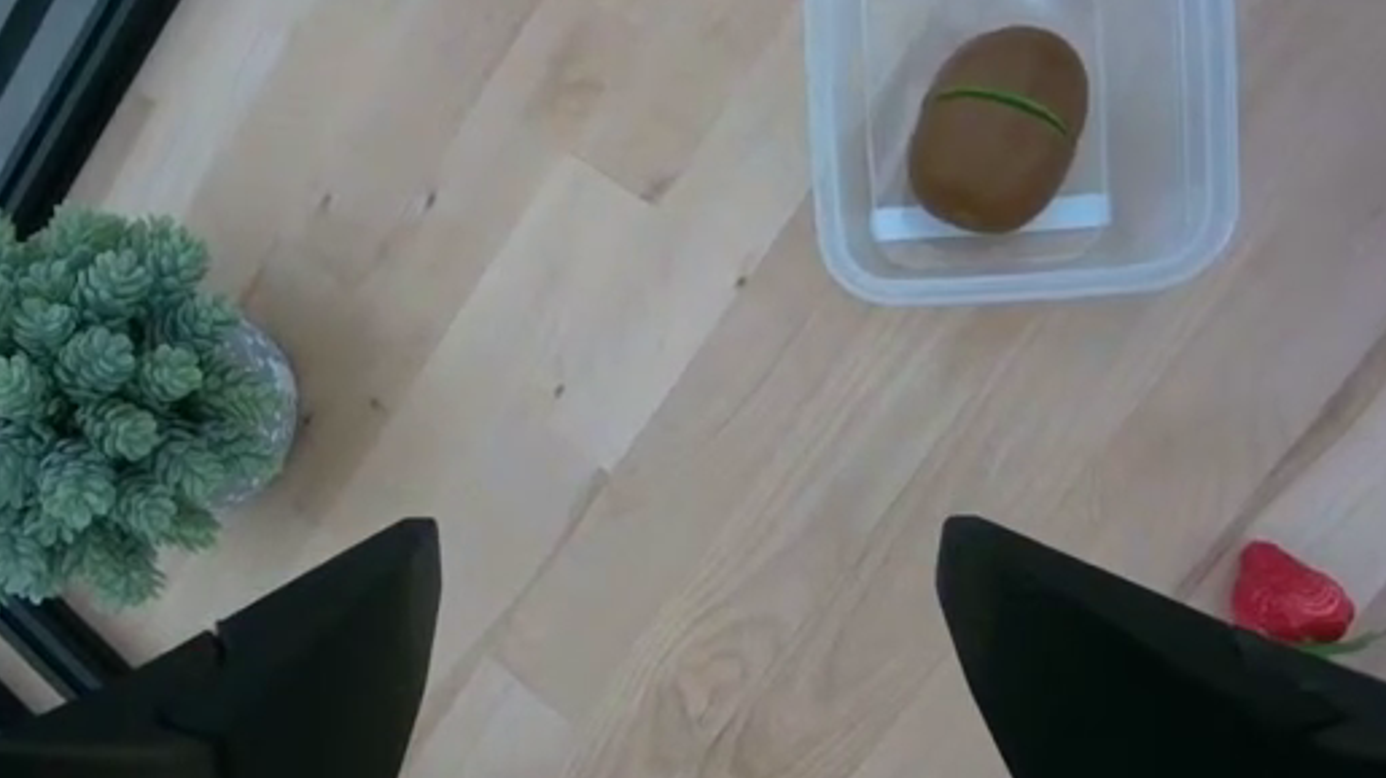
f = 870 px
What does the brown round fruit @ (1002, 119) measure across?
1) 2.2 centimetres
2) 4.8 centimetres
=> 2)
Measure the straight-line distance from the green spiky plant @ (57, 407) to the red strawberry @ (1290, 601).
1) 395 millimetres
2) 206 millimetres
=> 1)
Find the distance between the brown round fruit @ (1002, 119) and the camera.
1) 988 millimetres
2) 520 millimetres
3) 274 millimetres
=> 3)
